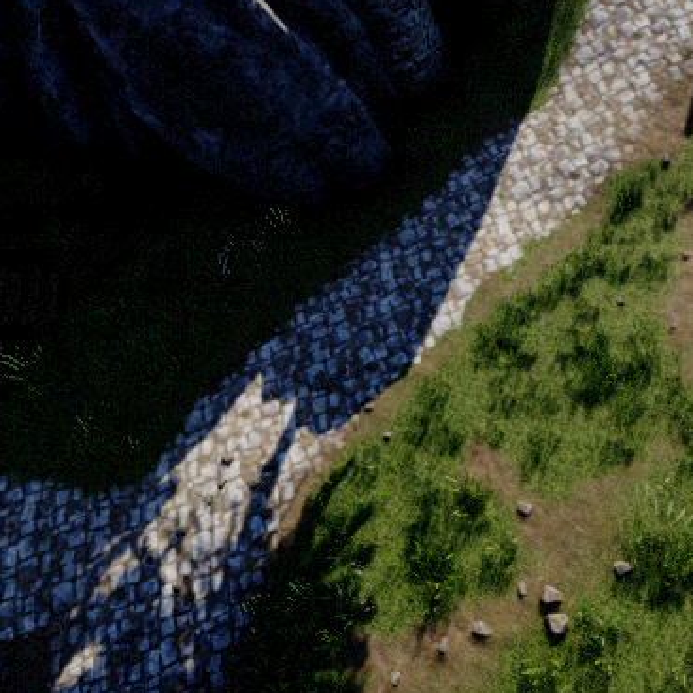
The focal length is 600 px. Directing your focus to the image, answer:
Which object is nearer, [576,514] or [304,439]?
[576,514]

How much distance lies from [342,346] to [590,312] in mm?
5071

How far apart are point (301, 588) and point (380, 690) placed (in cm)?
213

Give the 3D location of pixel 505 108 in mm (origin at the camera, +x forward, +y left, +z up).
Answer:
(15011, -4045, 5934)

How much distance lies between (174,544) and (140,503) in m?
1.30

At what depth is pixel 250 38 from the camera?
1192cm

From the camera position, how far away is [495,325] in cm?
1182

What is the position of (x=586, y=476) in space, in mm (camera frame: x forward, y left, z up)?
(9554, -4015, -2183)

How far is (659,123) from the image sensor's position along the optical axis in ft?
41.9

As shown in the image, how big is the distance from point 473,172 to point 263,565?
9.90 m

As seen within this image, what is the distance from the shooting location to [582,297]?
37.7 ft

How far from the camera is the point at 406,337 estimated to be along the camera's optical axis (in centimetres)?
1241

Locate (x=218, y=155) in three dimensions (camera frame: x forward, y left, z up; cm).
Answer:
(1429, 279, 426)

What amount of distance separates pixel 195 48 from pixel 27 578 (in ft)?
34.3

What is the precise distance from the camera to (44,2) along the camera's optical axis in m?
14.6

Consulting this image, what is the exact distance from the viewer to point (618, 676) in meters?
7.88

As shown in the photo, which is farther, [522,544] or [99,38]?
[99,38]

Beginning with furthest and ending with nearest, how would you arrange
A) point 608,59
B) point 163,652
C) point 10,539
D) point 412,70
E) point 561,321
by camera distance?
1. point 412,70
2. point 608,59
3. point 10,539
4. point 561,321
5. point 163,652

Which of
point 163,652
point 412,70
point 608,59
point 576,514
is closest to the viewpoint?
point 576,514

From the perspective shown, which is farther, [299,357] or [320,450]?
[299,357]

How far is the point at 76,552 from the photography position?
1217 cm

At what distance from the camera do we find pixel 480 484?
10.1 metres

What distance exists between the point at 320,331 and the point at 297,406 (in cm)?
185
